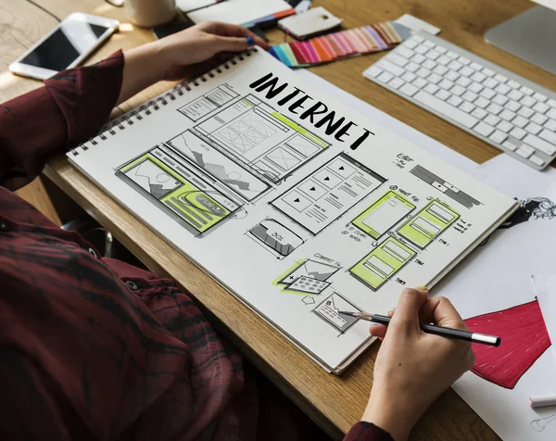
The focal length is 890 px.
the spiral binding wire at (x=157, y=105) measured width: 1.2 cm
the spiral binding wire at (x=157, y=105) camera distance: 100.4 cm
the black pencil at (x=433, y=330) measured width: 0.7 cm
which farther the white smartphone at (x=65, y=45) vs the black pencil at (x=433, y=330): The white smartphone
